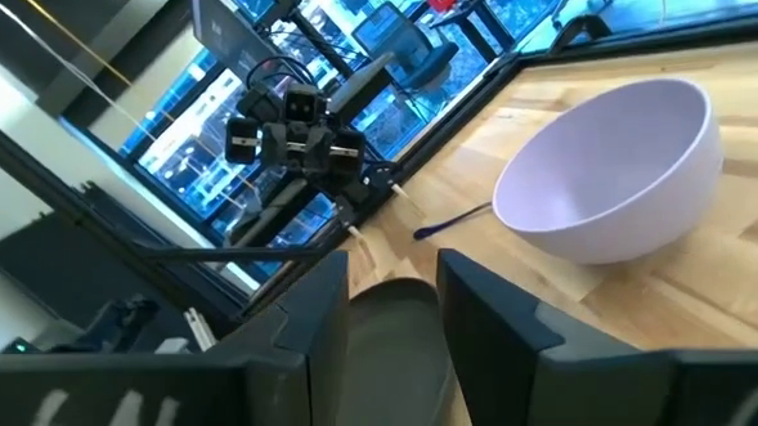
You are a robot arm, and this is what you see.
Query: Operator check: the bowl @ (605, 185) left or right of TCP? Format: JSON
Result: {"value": "right"}
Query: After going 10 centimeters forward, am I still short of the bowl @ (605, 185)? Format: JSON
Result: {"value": true}
